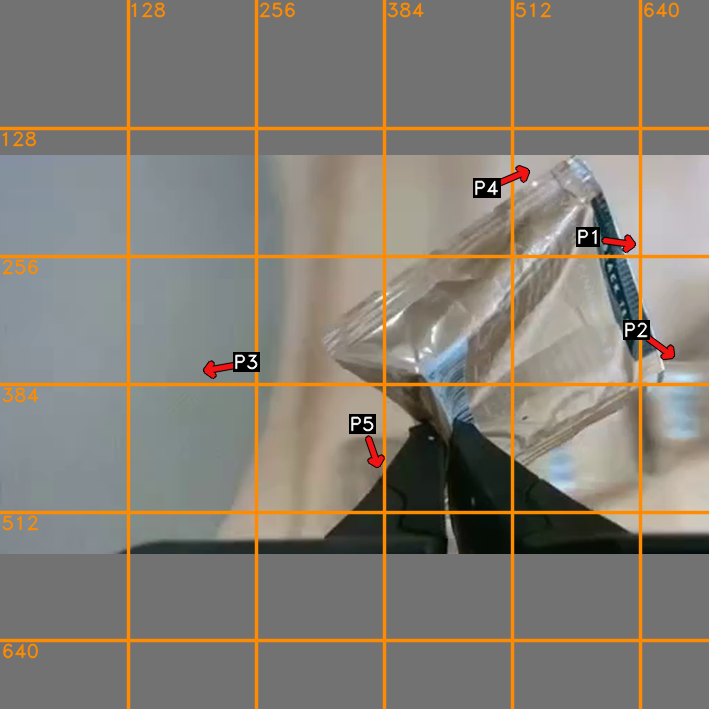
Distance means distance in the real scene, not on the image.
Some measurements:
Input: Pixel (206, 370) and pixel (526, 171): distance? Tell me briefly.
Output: Looks like 14.9 centimetres.
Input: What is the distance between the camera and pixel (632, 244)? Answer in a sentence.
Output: Pixel (632, 244) sits about 19.9 centimetres away.
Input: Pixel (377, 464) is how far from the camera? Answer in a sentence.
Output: I'd say 17.0 centimetres.
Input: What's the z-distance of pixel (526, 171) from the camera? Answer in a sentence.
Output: Its depth is about 18.6 centimetres.
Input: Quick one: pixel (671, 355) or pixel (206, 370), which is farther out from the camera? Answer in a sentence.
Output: Pixel (671, 355) is deeper.
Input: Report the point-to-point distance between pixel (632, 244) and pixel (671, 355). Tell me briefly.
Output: Just about 5.7 centimetres.
